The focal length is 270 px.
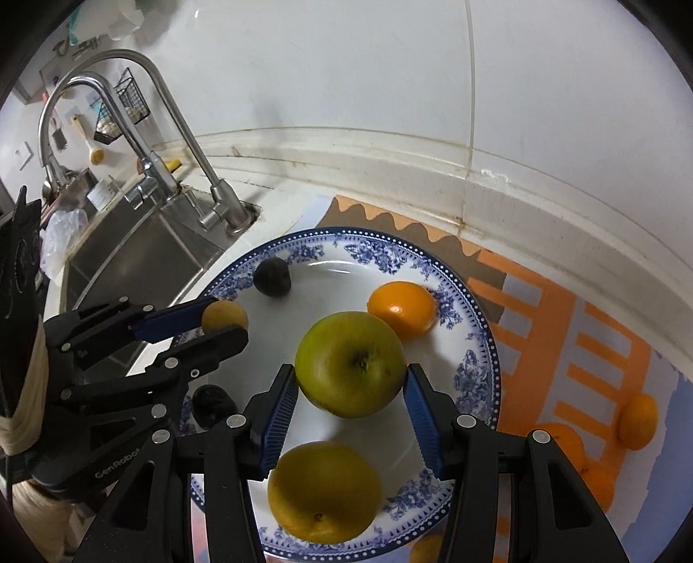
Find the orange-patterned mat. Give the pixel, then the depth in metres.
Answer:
(576,360), 0.119 metres

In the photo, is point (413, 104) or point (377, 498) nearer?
point (377, 498)

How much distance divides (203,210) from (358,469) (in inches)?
10.34

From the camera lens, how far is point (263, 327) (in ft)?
0.569

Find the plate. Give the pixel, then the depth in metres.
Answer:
(481, 342), 0.131 metres

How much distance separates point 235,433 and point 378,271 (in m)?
0.133

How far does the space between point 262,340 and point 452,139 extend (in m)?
0.193

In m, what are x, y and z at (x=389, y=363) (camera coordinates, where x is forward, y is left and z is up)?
(0.100, -0.015, -0.025)

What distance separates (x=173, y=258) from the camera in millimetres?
292

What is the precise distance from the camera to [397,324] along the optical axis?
13.8cm

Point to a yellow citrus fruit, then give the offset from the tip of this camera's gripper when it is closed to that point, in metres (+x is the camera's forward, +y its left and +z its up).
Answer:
(324, 492), offset (-0.051, 0.011, -0.034)

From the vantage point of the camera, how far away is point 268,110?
228 mm

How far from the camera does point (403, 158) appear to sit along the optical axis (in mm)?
187

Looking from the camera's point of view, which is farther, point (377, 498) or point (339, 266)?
point (339, 266)

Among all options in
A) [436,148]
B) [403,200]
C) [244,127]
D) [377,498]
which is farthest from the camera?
[244,127]

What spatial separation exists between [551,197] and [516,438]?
0.158 m

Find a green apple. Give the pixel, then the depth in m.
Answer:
[350, 363], 0.096 m

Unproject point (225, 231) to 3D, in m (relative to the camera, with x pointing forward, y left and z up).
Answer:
(0.278, 0.145, 0.078)

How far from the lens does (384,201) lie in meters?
0.219

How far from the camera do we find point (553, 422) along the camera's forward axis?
0.348 ft

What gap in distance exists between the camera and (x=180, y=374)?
0.099m
